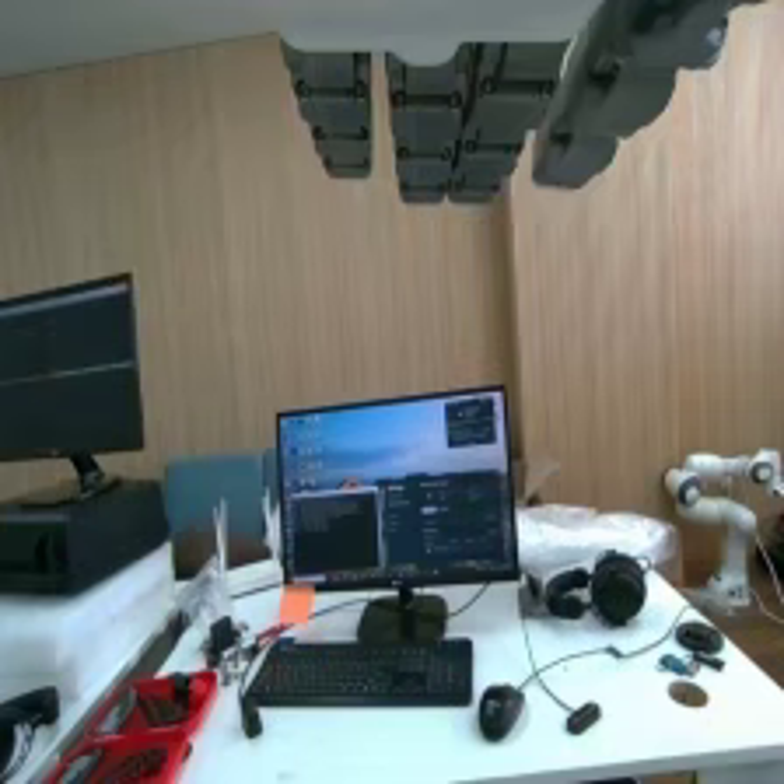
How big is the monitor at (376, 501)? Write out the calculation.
Actual size ≈ 53.1 cm
Edge pixels: (283, 509), (513, 490)
Apparent size = sqrt((513 - 283)^2 + (509 - 490)^2) = 231 px
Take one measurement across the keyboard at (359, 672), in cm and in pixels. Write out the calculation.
Actual size ≈ 42.7 cm
Edge pixels: (260, 672), (470, 672)
Apparent size = 470 - 260 = 210 px
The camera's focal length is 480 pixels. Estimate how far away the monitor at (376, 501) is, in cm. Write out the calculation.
Depth = focal length * actual size / apparent size = 480 * 53.1 / 231 = 110.3 cm
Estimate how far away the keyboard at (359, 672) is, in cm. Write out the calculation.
Depth = focal length * actual size / apparent size = 480 * 42.7 / 210 = 97.6 cm
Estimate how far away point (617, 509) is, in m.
2.563
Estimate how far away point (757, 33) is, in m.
2.458
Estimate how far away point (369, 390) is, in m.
2.785
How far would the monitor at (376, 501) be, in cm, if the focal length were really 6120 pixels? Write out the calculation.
Depth = focal length * actual size / apparent size = 6120 * 53.1 / 231 = 1406.8 cm
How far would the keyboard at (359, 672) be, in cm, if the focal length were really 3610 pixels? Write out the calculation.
Depth = focal length * actual size / apparent size = 3610 * 42.7 / 210 = 734.0 cm
